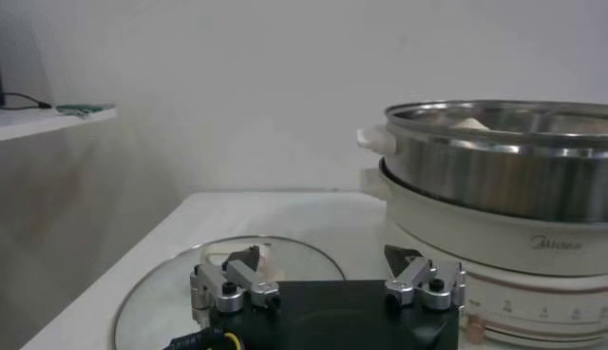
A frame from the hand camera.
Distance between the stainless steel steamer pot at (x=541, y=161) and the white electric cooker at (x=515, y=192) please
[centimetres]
Around 3.2 cm, point to point.
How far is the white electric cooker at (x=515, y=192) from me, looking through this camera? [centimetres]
26.6 cm or so.
